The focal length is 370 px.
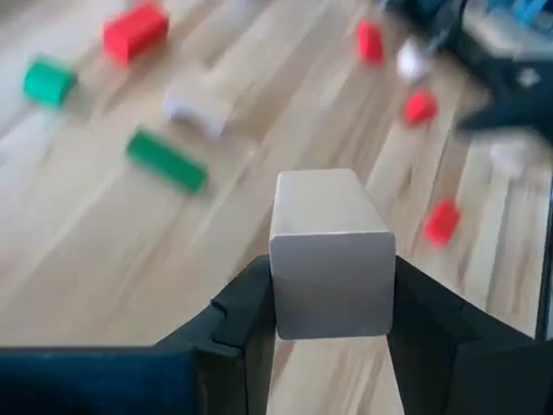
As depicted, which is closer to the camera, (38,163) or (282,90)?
(38,163)

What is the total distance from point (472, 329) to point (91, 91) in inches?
15.20

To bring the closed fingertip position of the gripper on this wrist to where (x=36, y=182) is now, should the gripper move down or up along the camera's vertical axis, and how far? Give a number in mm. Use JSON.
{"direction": "up", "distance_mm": 41}

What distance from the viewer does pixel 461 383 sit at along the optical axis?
5.9 centimetres

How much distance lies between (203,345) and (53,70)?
356 millimetres

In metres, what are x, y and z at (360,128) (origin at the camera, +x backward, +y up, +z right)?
(-0.484, 0.103, 0.109)

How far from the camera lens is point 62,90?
1.106 feet

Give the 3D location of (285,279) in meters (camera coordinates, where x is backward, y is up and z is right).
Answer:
(-0.090, -0.017, 0.002)

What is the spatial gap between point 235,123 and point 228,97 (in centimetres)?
3.3

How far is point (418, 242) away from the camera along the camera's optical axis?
46.1cm

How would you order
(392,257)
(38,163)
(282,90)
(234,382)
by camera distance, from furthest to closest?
(282,90) > (38,163) > (392,257) > (234,382)

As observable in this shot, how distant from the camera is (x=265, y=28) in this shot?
18.69 inches

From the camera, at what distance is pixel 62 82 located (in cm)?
33.3

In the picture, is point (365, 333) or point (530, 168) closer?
point (365, 333)

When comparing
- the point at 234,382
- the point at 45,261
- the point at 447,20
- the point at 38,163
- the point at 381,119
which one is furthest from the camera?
the point at 447,20

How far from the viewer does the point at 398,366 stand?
0.276ft

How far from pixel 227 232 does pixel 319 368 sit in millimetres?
160

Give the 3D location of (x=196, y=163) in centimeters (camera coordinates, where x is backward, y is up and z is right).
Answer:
(-36.4, 4.3, -7.7)

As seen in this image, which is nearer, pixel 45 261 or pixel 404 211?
pixel 45 261

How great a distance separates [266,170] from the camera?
1.340ft

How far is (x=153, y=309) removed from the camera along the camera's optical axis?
321 mm

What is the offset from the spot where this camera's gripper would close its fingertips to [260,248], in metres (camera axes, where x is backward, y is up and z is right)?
(-0.267, -0.021, -0.031)

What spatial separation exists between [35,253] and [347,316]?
295mm

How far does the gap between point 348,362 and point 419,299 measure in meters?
0.330

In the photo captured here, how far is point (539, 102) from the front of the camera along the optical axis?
0.132 m

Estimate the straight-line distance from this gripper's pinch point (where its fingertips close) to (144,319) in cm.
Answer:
25.3

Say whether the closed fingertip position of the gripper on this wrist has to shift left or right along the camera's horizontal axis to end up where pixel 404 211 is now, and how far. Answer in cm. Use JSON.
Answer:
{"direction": "right", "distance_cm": 14.8}
